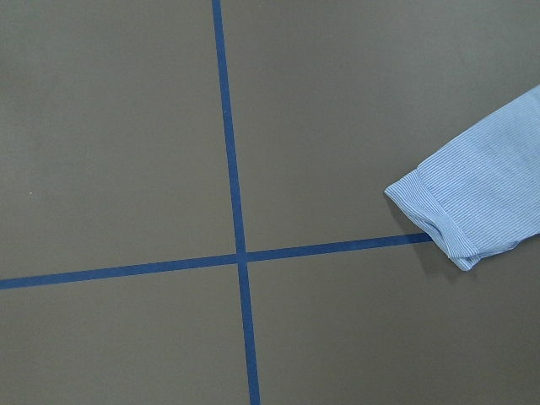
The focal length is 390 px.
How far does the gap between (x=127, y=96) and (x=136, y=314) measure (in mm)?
238

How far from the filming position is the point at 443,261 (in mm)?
408

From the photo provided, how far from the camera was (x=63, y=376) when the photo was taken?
383 mm

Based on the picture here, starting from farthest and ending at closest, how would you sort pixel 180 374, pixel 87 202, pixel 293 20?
pixel 293 20 > pixel 87 202 > pixel 180 374

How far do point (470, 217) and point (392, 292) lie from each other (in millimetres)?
115

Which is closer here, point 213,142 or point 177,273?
point 177,273

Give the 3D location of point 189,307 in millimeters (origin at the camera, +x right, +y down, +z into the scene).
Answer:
(-82, 104, 396)

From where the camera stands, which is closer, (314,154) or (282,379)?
(282,379)

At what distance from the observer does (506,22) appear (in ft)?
1.53

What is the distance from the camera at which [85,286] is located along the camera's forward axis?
40.0 cm

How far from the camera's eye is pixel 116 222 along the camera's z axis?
16.25 inches

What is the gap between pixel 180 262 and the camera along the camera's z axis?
405 mm

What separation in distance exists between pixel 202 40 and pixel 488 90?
0.33 metres

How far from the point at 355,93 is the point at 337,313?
0.24 metres

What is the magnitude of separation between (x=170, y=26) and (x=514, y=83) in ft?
1.32

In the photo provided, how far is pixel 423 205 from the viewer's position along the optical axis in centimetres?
41.1

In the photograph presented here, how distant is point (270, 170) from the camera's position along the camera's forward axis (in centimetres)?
42.6

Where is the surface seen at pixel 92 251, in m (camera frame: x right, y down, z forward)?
(-0.184, 0.049, 0.407)

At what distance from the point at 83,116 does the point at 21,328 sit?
0.23m

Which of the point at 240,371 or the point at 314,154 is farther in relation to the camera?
the point at 314,154

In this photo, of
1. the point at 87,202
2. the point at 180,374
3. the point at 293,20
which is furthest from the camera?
the point at 293,20

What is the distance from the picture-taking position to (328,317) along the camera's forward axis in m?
0.40

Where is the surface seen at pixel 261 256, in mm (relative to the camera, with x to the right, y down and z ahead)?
(-10, 53, 407)
